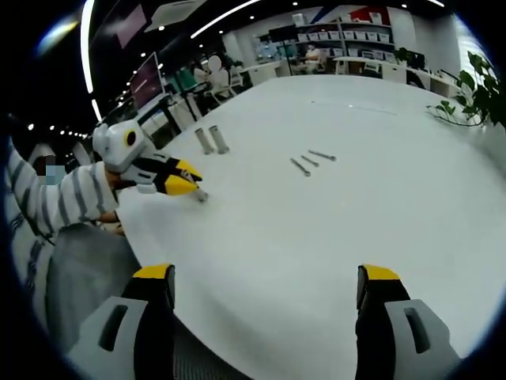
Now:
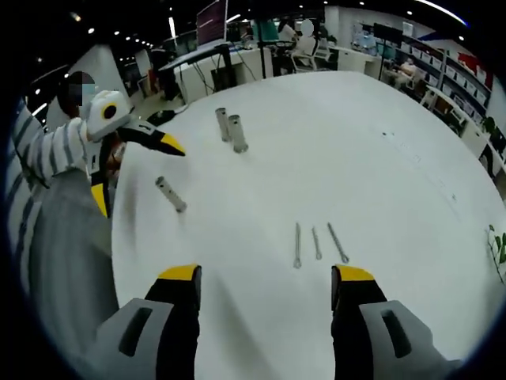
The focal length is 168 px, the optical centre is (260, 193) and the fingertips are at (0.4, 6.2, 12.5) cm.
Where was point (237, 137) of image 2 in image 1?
[219, 141]
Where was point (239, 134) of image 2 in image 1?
[220, 138]
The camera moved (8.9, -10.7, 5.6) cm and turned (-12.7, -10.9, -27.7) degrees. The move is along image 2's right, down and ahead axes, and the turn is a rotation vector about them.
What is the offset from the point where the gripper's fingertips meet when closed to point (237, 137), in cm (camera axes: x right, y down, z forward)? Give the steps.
Match in image 1: (219, 141)
Lens distortion: small
Without the rotation = (219, 141) rotated by (12.7, 10.9, 27.7) degrees = (289, 92)
Parallax in x = 289 - 237 = 52 px
Pixels from centre = 289 - 260 = 29 px
Depth = (focal length * move right - pixels from centre * move ahead) / parallax = (168 * 8.9 - 29 * 5.6) / 52 = (1495.2 - 162.4) / 52 = 1332.8 / 52 = 25.6 cm
Right of the camera: about -3.8 cm
Down from the camera: about -8.9 cm
From the fingertips = (right, down, depth) - fingertips = (-3.8, -8.9, 25.6) - (0.4, 6.2, 12.5) = (-4.2, -15.1, 13.1) cm
If I closed now, would that point be between the fingertips? no
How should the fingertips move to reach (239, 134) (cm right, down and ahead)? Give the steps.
Match in image 1: (220, 138)
Lens distortion: small
Without the rotation = (220, 138) rotated by (12.7, 10.9, 27.7) degrees = (291, 89)
Parallax in x = 291 - 239 = 52 px
Pixels from centre = 291 - 260 = 31 px
Depth = (focal length * move right - pixels from centre * move ahead) / parallax = (168 * 8.9 - 31 * 5.6) / 52 = (1495.2 - 173.6) / 52 = 1321.6 / 52 = 25.4 cm
Right of the camera: about -3.5 cm
Down from the camera: about -9.4 cm
From the fingertips = (right, down, depth) - fingertips = (-3.5, -9.4, 25.4) - (0.4, 6.2, 12.5) = (-3.9, -15.6, 12.9) cm
If I closed now, would that point be between the fingertips? no
